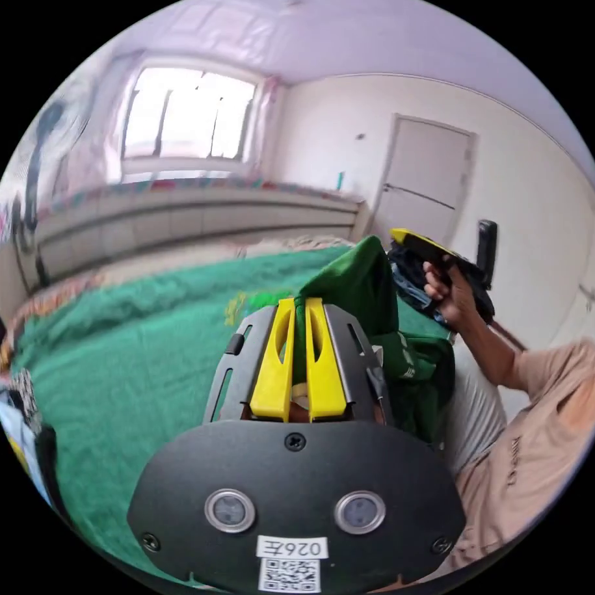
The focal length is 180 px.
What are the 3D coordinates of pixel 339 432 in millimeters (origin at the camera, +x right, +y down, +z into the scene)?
(13, 42, 47)

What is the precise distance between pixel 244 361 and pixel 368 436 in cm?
5.9

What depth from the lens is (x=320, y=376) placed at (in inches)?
2.88

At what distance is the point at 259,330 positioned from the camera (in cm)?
9.4

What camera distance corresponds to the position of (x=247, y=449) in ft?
0.139

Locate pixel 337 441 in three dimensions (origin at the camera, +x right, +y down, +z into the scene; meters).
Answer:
(0.012, 0.044, 0.045)

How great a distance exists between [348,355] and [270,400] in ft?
0.132

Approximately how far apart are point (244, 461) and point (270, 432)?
1.2 cm

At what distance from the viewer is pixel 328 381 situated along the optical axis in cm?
7.1

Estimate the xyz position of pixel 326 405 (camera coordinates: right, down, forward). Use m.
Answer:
(0.011, 0.041, 0.062)

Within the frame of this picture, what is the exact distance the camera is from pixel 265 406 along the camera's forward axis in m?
0.062

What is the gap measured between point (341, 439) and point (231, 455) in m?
0.034

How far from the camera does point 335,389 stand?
0.222 ft

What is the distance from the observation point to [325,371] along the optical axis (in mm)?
75

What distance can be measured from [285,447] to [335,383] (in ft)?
0.111

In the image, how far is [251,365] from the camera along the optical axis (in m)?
0.077

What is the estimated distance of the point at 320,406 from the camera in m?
0.062

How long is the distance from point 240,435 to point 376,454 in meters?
0.043
